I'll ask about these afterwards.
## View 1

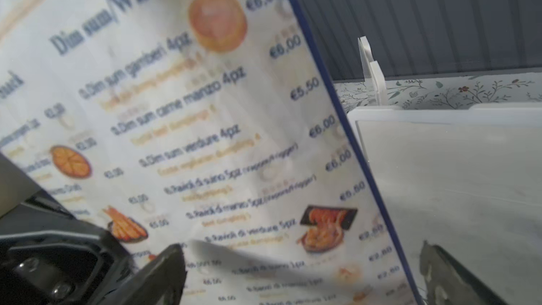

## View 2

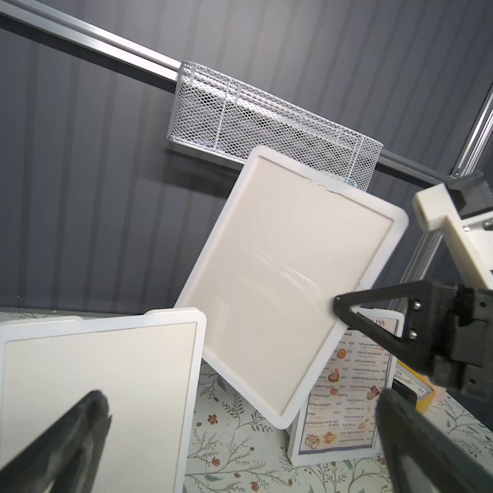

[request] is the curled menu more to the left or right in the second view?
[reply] Right
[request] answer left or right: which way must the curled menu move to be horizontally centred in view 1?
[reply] Right
